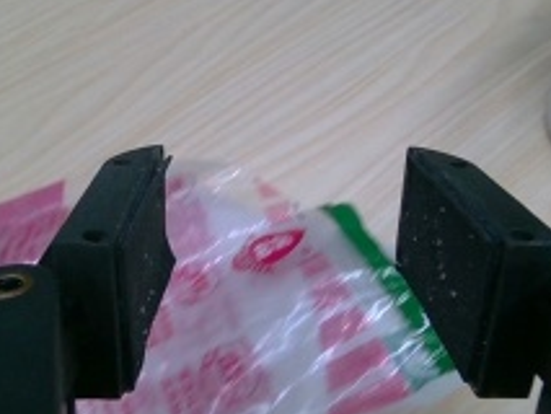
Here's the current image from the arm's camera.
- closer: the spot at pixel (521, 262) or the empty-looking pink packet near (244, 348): spot at pixel (521, 262)
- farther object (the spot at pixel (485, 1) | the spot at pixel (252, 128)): spot at pixel (485, 1)
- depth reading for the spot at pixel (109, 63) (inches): 13
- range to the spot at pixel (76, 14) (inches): 14
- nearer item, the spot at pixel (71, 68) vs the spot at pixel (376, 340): spot at pixel (376, 340)
